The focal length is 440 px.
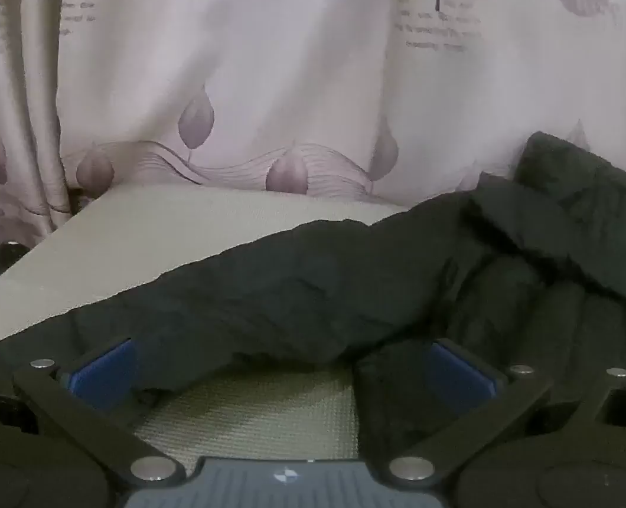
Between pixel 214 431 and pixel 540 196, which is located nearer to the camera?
pixel 214 431

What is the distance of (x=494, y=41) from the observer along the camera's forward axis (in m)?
0.450

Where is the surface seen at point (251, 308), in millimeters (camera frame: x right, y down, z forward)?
(-43, 39, 303)

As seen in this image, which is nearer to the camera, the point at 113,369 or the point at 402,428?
the point at 113,369

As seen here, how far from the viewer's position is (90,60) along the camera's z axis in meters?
0.447

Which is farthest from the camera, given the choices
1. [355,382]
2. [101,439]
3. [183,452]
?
[355,382]

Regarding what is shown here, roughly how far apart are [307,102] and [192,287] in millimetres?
303

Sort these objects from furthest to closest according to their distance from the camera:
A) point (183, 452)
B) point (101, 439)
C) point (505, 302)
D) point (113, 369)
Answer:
point (505, 302), point (183, 452), point (113, 369), point (101, 439)

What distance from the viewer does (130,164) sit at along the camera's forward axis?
1.853ft

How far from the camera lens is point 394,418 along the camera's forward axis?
24.7cm

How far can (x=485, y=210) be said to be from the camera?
1.344 feet

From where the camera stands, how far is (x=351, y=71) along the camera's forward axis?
19.71 inches

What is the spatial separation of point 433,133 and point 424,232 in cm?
17.3

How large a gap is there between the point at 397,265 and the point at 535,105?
1.072 feet

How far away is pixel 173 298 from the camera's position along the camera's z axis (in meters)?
0.323

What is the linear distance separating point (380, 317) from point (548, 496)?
26.0 cm

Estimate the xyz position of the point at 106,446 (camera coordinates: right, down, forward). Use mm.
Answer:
(-34, 33, 63)

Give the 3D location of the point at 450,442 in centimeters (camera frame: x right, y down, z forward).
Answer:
(2.5, 3.3, 7.0)

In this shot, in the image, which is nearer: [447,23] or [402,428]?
[402,428]

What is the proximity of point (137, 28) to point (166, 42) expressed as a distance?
4.2 centimetres

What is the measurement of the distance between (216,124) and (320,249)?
27.8cm

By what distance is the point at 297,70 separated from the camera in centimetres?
50.7

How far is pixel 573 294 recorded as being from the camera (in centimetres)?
32.1
